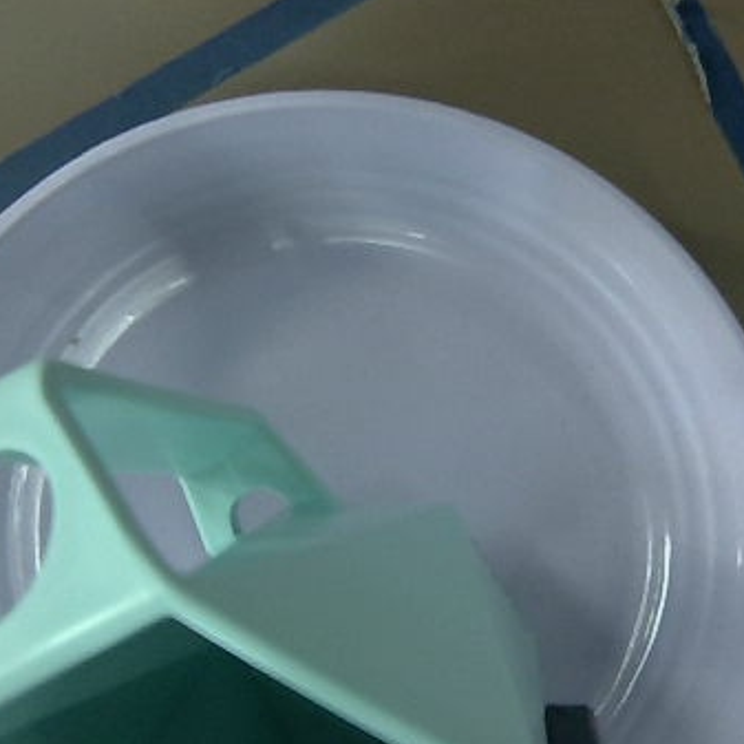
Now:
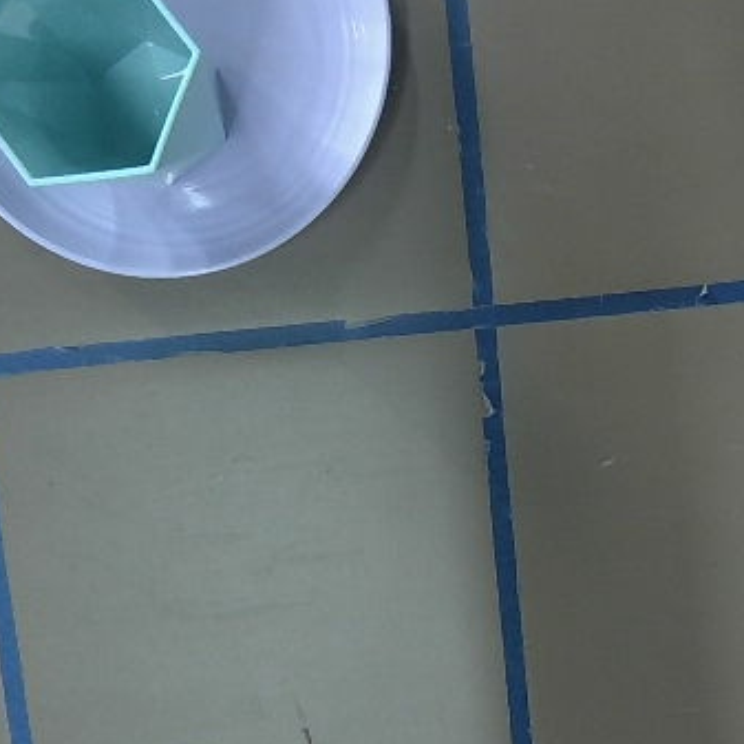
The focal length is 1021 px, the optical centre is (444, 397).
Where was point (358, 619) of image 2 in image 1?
out of view
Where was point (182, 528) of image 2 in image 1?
out of view
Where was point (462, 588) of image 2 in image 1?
out of view
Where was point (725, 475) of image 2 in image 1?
out of view
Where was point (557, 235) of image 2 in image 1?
out of view
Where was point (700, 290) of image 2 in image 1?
out of view
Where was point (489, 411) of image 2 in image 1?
out of view
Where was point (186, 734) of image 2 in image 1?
out of view
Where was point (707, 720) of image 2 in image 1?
out of view
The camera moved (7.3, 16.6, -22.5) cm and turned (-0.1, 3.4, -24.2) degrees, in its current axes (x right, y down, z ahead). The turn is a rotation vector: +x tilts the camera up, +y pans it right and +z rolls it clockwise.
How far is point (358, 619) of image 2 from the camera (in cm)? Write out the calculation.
In image 1: out of view, so can't triangulate
Depth by eye ≈ 49.3 cm
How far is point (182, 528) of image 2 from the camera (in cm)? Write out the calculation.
In image 1: out of view, so can't triangulate
Depth by eye ≈ 48.6 cm
